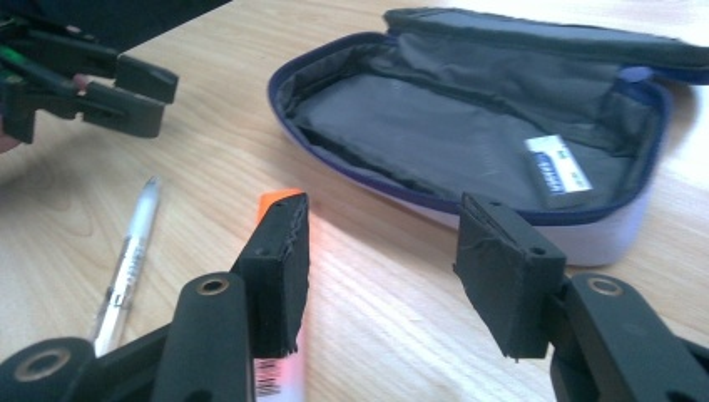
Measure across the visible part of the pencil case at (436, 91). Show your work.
Real span ≈ 20.2 cm
Edges: (310, 52), (656, 161)
Apparent span = √((656 − 310)² + (161 − 52)²) = 363 px
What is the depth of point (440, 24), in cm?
25.9
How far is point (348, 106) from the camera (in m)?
0.255
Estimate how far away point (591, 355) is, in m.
0.056
